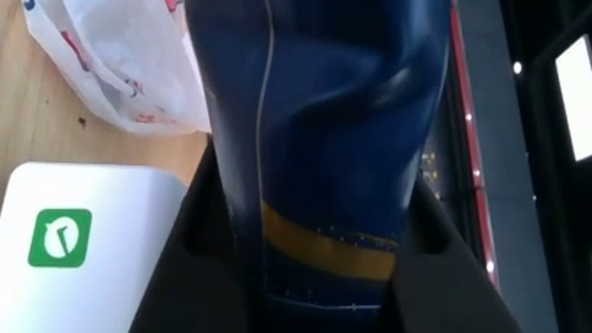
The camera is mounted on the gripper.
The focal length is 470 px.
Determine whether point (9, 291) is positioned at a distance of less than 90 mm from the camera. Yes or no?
No
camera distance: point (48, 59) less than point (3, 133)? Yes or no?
No
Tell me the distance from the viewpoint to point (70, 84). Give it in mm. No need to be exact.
Approx. 190 mm
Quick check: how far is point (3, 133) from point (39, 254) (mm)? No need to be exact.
Approx. 47 mm
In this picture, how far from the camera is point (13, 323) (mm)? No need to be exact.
Approx. 136 mm
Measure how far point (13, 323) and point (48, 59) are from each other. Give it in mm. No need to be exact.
Approx. 102 mm
